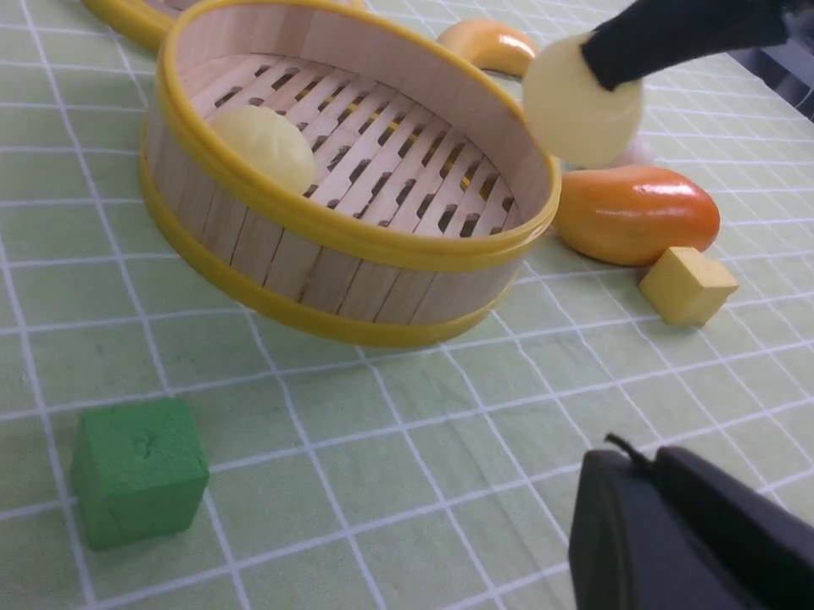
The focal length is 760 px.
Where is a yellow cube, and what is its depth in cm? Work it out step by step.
Position in the image: (687, 285)
Edge pixels: (657, 261), (716, 312)
Apparent span = sqrt((716 - 657)^2 + (312 - 261)^2) = 78 px
Actual span ≈ 4.7 cm
Depth = focal length * actual span / apparent span = 760 * 4.7 / 78 = 45.8 cm
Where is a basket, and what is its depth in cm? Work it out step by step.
Position in the image: (374, 259)
Edge pixels: (155, 90), (520, 257)
Apparent span = sqrt((520 - 155)^2 + (257 - 90)^2) = 401 px
Actual span ≈ 18.7 cm
Depth = focal length * actual span / apparent span = 760 * 18.7 / 401 = 35.4 cm
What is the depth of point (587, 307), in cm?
45.5
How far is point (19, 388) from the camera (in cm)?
28.8
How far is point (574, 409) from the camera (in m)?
0.387
